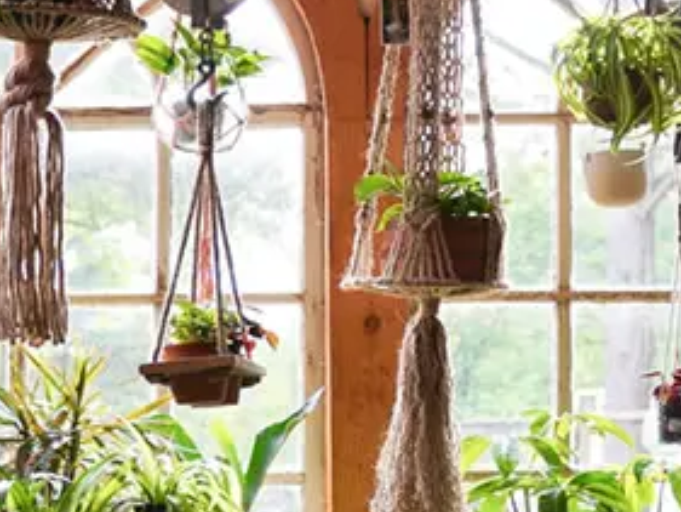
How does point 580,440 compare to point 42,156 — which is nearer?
point 42,156

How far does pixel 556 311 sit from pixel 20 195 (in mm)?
1692

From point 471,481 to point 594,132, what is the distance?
78 centimetres

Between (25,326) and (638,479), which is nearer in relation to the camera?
(25,326)

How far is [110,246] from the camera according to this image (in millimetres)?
4696

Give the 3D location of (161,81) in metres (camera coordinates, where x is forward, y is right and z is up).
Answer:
(4.22, -0.34, 0.33)

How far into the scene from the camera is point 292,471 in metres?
4.66

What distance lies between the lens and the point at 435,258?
3630mm

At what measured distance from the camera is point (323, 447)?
4.65 metres

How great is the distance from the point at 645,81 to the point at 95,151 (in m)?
1.25

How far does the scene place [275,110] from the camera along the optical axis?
4713 millimetres

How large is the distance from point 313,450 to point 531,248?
627 millimetres

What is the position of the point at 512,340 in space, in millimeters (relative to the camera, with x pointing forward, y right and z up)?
(4677, 363, -179)

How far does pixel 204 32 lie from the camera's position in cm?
366

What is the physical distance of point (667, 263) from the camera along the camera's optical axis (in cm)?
469

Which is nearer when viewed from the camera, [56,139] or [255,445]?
[56,139]

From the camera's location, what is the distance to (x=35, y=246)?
3264 mm

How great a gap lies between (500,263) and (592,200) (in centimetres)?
85

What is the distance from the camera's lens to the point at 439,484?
3.72 metres

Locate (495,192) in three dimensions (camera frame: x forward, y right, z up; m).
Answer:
(3.68, 0.26, 0.10)

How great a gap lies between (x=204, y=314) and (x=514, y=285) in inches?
40.1
